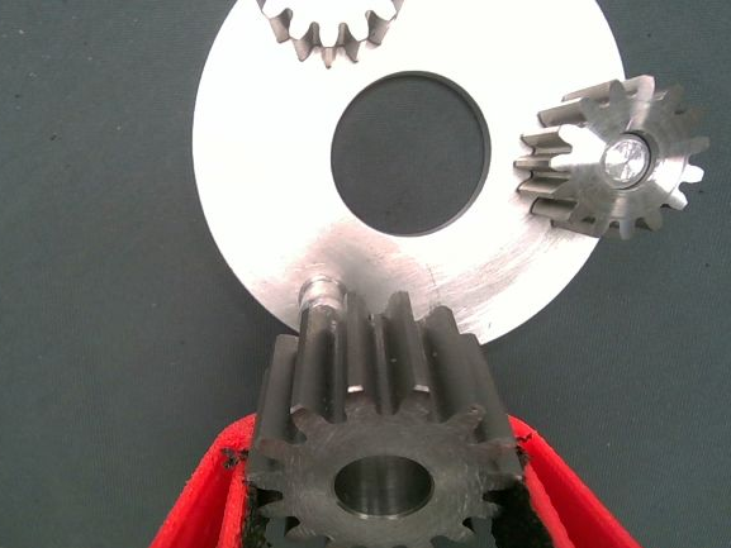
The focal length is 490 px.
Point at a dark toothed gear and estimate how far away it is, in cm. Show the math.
Location: (383, 443)
Opposite edges: (248, 477), (493, 383)
Apparent size = √((493 − 248)² + (477 − 383)²) = 262 px
Physical size ≈ 4.0 cm
Depth = focal length × physical size ÷ apparent size = 490 × 4.0 ÷ 262 = 7.5 cm
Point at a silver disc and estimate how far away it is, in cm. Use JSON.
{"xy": [495, 262], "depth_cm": 16.1}
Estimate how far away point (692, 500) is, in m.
0.197
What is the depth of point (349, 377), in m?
0.069
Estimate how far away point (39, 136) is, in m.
0.156
